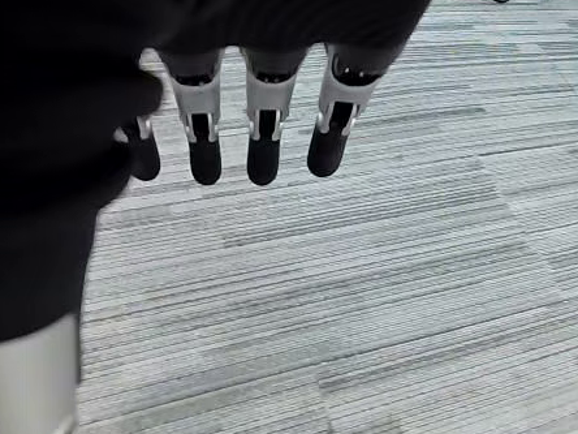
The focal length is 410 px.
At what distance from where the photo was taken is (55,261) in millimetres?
75

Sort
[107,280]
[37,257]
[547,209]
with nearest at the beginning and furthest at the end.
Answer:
[37,257] → [107,280] → [547,209]

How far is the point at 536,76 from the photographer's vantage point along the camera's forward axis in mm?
1129

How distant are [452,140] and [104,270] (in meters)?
0.777

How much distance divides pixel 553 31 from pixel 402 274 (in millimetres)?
926

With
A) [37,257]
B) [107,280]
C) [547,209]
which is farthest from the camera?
[547,209]

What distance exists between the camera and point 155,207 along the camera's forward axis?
0.717 meters

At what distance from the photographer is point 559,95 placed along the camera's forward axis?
3.641 feet

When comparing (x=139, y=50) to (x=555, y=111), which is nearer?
(x=139, y=50)

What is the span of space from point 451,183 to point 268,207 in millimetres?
401

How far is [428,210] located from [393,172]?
106 mm

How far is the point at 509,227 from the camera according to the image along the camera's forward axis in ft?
2.869

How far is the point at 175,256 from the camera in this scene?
0.677m

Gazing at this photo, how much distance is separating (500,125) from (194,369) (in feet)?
2.872

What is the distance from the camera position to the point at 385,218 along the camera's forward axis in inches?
32.36

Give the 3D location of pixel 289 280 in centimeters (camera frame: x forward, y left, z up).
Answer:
(70.5, -0.1, -11.2)

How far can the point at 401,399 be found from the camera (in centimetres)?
63.6

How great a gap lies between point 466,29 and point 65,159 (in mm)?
1297

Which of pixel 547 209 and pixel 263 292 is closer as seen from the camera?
pixel 263 292

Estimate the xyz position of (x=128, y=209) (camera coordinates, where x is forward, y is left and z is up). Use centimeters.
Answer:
(70.3, 28.3, 1.4)

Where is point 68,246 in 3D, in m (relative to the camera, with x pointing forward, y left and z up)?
(0.075, 0.042, -0.006)

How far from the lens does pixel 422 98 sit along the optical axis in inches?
39.73

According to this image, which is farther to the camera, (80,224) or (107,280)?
(107,280)
